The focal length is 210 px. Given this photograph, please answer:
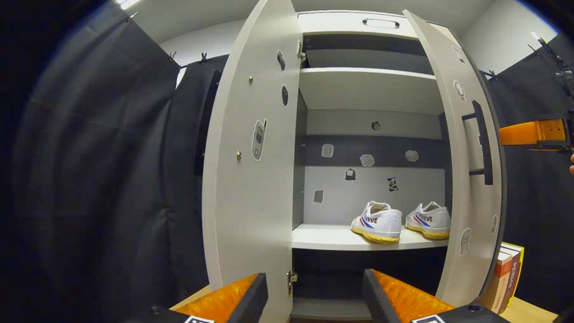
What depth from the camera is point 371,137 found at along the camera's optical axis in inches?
25.15

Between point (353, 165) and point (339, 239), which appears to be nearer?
point (339, 239)

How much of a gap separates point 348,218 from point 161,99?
1052 mm

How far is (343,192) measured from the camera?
63.2 centimetres

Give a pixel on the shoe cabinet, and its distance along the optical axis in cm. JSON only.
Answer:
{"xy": [366, 86], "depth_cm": 49.5}

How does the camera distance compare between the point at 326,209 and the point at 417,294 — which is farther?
the point at 326,209

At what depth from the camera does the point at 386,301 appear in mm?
82

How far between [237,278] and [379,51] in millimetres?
725

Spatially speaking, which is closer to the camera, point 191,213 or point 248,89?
point 248,89

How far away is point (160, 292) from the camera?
0.657 metres

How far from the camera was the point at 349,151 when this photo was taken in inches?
25.46

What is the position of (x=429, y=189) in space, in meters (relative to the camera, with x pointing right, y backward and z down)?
(0.487, -0.573, 0.100)

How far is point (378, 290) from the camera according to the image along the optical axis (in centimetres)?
9.6

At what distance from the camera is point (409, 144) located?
60.9cm

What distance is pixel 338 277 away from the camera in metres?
0.543

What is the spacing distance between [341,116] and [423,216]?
451 mm

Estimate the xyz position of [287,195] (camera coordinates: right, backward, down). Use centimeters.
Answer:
(-0.1, -37.9, 7.2)

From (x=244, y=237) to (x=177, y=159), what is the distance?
853mm
